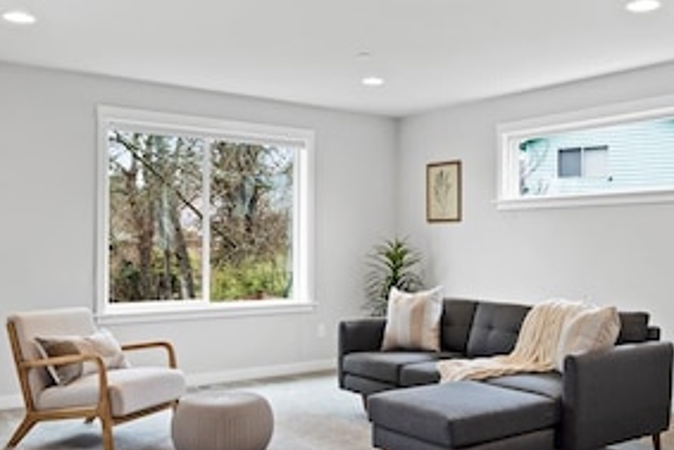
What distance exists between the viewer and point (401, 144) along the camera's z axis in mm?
8291

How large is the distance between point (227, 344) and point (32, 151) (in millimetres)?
2215

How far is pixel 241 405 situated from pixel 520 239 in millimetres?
3259

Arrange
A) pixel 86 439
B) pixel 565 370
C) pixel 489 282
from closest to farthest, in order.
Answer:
1. pixel 565 370
2. pixel 86 439
3. pixel 489 282

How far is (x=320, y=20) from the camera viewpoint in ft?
15.9

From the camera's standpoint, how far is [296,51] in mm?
5602

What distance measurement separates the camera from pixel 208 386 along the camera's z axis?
689 centimetres

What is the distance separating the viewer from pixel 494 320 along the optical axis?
18.0ft

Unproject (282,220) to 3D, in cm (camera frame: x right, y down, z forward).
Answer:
(-49, -4, 769)

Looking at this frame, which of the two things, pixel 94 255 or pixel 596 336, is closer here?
pixel 596 336

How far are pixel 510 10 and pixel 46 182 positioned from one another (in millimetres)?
3679

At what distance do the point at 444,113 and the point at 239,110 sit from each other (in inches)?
75.9

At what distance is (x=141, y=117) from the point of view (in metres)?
6.74

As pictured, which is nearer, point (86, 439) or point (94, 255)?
point (86, 439)

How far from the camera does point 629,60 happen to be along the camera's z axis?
5673 mm

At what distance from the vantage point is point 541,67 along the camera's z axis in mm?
5943

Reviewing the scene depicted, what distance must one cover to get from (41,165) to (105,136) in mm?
549

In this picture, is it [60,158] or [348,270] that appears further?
[348,270]

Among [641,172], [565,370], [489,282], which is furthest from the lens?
[489,282]

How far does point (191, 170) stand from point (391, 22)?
9.43ft

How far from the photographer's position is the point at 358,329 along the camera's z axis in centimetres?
594

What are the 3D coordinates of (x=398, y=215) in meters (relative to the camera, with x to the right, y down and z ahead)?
(0.64, -0.09, 8.25)

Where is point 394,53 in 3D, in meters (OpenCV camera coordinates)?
(0.40, -1.16, 5.59)
